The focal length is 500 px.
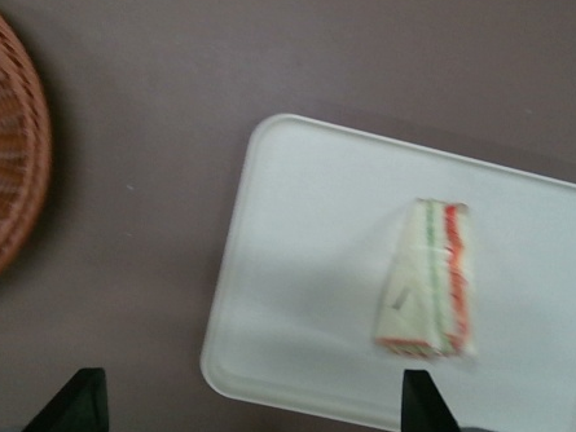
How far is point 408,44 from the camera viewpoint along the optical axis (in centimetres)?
44.1

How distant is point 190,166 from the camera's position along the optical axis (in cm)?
45.1

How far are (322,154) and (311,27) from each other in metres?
0.111

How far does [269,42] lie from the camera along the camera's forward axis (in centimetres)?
44.0

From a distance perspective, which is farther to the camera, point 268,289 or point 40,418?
point 268,289

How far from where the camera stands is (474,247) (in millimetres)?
459

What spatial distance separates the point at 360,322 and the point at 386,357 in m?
0.042

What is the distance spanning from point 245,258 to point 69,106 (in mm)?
205

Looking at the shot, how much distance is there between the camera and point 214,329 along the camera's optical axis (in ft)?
1.526

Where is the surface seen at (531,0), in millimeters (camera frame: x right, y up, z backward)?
(215, 191, -437)

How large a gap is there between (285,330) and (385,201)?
0.151m

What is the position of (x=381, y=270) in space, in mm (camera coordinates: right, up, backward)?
(86, -51, -461)

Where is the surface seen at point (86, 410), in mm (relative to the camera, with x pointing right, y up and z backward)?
(-54, -52, -133)

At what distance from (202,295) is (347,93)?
0.225 meters

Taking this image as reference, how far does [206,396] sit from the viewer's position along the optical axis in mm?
474

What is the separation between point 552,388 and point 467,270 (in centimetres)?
14.4

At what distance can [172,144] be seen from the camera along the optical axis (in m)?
0.449

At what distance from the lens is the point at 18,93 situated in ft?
1.292

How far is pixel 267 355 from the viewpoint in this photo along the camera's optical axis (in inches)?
18.45

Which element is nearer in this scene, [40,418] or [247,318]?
[40,418]

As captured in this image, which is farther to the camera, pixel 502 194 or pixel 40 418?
pixel 502 194
